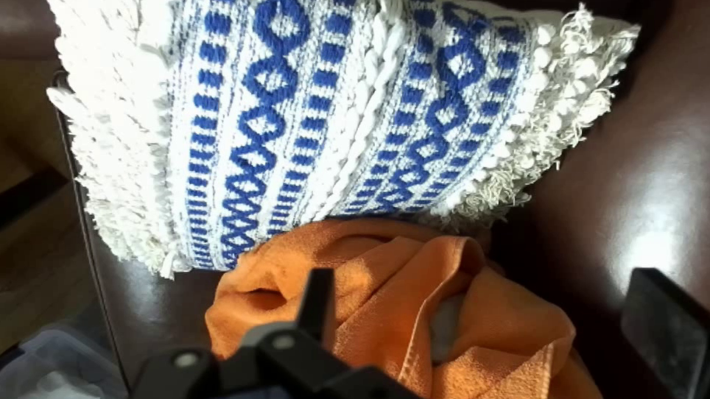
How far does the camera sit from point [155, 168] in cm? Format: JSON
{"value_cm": 49.3}
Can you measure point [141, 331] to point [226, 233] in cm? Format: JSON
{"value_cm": 35.0}
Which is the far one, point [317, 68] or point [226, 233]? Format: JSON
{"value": "point [226, 233]"}
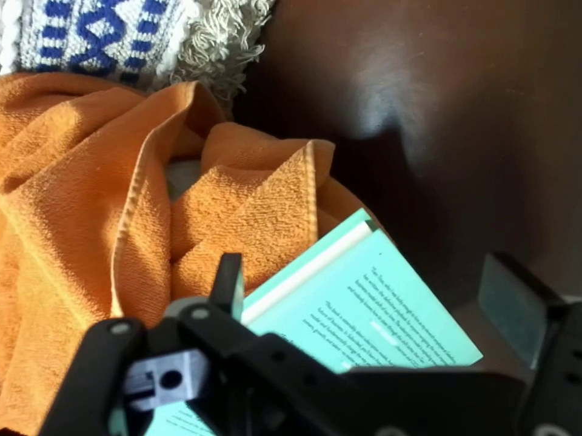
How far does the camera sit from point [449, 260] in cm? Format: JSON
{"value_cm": 40.6}
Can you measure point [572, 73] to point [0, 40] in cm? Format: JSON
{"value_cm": 44.2}
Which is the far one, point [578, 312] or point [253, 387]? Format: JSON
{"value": "point [578, 312]"}
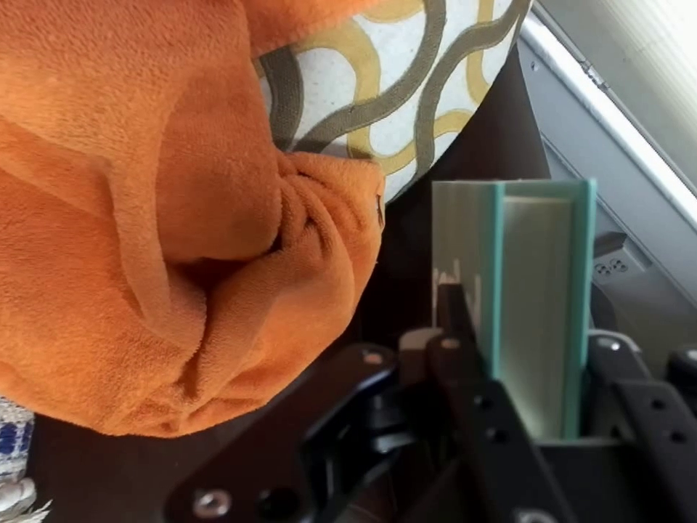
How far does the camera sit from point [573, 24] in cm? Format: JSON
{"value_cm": 80.8}
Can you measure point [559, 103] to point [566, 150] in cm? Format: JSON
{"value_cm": 11.7}
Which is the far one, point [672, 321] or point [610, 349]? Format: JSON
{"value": "point [672, 321]"}
